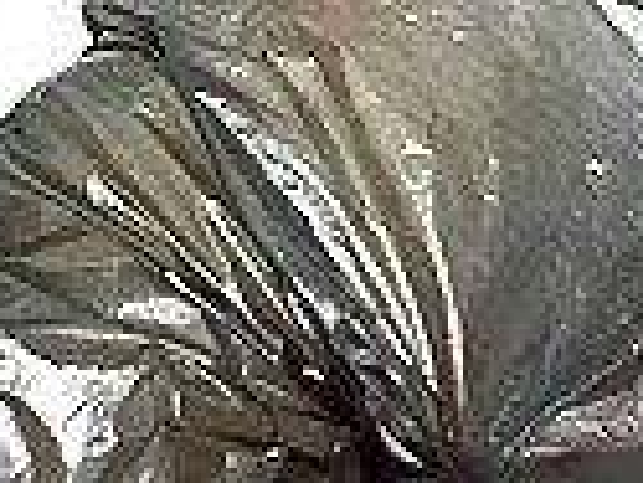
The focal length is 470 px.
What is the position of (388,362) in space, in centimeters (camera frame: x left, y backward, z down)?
(-1.6, -11.1, 2.9)

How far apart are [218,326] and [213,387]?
0.63 inches

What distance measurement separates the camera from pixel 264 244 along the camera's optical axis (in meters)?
0.123

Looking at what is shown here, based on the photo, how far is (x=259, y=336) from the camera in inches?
4.90

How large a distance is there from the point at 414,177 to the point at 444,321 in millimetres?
37

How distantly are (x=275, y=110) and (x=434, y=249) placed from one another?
56 mm

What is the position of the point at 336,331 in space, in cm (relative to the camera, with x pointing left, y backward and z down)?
(-0.4, -11.7, 2.3)

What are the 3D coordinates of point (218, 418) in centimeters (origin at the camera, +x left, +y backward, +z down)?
(2.6, -12.0, 4.6)

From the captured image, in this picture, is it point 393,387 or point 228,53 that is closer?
point 393,387

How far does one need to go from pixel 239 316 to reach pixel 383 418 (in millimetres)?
45

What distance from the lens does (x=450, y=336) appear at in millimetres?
113

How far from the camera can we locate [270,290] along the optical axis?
0.406 ft

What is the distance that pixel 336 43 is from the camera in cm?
13.0

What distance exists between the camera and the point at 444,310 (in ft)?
0.375

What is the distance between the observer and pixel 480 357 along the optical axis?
0.384ft

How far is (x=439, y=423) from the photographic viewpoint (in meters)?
0.110

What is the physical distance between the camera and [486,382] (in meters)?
0.117

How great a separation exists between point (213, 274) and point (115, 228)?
31 mm

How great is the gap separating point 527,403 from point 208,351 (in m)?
0.085
